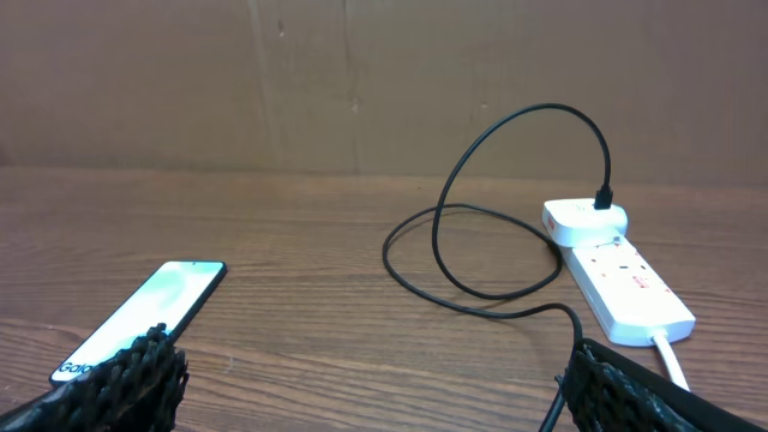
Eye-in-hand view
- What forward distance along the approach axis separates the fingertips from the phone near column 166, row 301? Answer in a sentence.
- The gripper's remaining advance to be level with the phone near column 166, row 301 is 22.9 cm.
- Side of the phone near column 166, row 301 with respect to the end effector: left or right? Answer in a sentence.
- For alignment with the phone near column 166, row 301, the direction of travel is left.
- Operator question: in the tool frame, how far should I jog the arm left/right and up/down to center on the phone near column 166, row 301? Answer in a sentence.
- Aligning the claw with the phone near column 166, row 301 in the gripper frame takes 20.7 cm to the left and 15.9 cm down.
